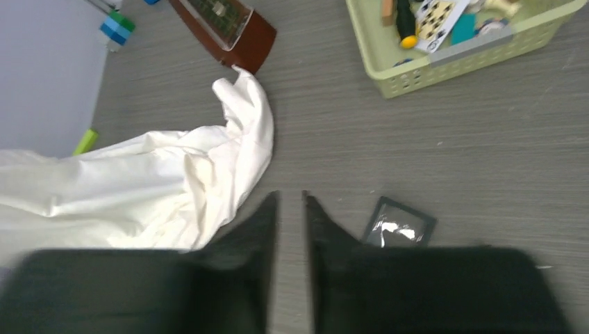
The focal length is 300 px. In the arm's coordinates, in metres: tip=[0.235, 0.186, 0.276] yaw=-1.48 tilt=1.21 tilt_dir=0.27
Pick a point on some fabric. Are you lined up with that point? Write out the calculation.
Fabric: pixel (148, 193)
Where the gripper would land if lowered vertically: (384, 235)
Error right in the picture ≈ -0.343 m
Error up in the picture ≈ 0.068 m
Picture right, in the arm's axes = (cos(yaw), sin(yaw)) = (cos(-1.48), sin(-1.48)) = (0.091, -0.996)
Picture up, in the arm's axes = (-sin(yaw), cos(yaw)) = (0.996, 0.091)
Move = error right × picture right + error up × picture up = -0.343 × (0.091, -0.996) + 0.068 × (0.996, 0.091) = (0.037, 0.348) m
New position = tip + move = (0.235, 0.186) + (0.037, 0.348) = (0.272, 0.534) m
Length of the move = √(0.037² + 0.348²) = 0.350 m
Lined up (within 0.02 m)? 0.350 ≥ 0.02, so no
